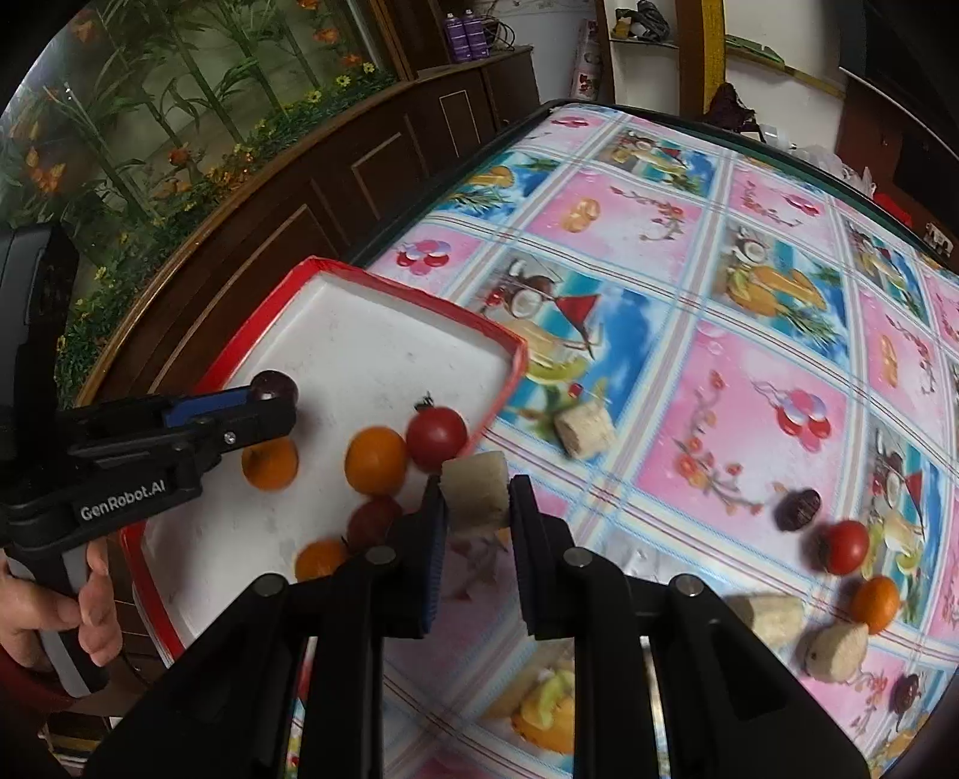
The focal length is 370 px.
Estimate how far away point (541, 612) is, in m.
0.062
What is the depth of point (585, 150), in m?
0.316
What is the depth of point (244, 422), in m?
0.134
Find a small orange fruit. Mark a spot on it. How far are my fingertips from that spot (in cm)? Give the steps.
Where the fingertips would meet: at (478, 496), depth: about 12.9 cm
Small orange fruit: at (374, 464), depth: about 16.5 cm
Forward = object depth - fingertip depth = 16.5 - 12.9 = 3.6 cm
Right of the fingertips: about -4.8 cm
Down from the fingertips: about -0.5 cm
Distance = sqrt(forward^2 + right^2 + down^2) = sqrt(3.6^2 + (-4.8)^2 + (-0.5)^2) = 6.0 cm
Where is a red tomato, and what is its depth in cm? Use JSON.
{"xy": [371, 520], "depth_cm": 15.8}
